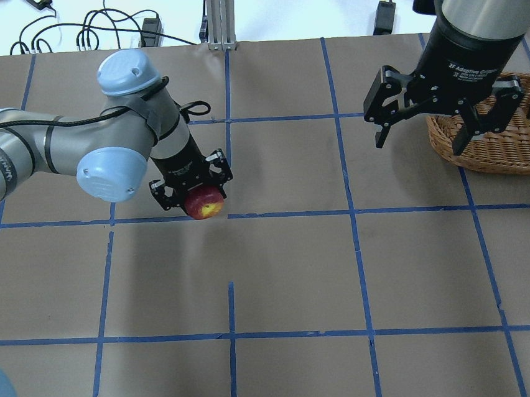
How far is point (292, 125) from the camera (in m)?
0.964
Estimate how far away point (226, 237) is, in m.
0.867
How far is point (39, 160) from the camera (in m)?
0.537
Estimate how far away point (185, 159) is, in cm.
67.6
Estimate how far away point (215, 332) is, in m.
0.791
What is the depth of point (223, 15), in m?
0.973
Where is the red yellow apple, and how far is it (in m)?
(204, 202), 0.773 m
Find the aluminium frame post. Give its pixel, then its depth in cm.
(221, 13), 97.1 cm
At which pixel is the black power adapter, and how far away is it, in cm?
(385, 17), 115.5 cm
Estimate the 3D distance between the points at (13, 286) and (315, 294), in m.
0.580
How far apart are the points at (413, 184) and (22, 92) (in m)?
0.920
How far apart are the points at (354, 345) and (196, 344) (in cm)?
28.0
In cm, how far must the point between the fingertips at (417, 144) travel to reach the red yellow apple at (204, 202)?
36.5
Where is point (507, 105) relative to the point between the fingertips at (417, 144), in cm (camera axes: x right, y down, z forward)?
5.5, -2.5, -8.6
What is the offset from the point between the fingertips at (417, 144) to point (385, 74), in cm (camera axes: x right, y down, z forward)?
-6.8, -6.0, -7.9
